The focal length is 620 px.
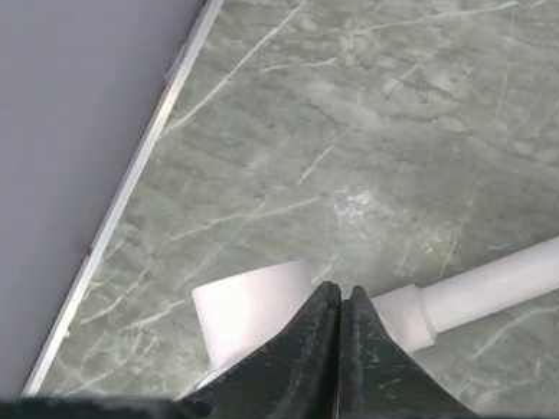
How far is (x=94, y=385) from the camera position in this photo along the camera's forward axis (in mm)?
398

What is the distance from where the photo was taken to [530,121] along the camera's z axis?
32.6 centimetres

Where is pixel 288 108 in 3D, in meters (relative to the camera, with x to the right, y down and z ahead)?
(0.007, -0.059, 0.369)

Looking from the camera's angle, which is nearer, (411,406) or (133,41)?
(411,406)

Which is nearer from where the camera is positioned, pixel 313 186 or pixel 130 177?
pixel 313 186

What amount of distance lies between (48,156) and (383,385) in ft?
1.059

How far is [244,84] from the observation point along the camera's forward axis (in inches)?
14.91

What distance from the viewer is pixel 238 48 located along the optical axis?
381 millimetres

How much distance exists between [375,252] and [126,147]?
0.552 ft

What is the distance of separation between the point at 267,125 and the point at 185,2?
94 mm

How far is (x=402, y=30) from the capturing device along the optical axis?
0.351m

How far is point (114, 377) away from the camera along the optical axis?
0.394 m

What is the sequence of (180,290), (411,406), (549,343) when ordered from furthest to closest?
(180,290), (549,343), (411,406)

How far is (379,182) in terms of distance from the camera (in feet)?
1.149

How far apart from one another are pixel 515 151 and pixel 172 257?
0.210m

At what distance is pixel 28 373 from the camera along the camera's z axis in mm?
417

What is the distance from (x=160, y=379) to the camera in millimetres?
384

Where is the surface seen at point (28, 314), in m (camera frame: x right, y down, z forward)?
(-0.153, 0.065, 0.406)

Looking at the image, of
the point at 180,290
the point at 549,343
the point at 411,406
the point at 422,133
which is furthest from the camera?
the point at 180,290

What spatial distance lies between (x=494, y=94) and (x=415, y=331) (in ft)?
0.452

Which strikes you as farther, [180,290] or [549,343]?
[180,290]

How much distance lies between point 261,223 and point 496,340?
0.489ft

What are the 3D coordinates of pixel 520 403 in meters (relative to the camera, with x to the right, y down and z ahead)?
(0.131, 0.105, 0.319)
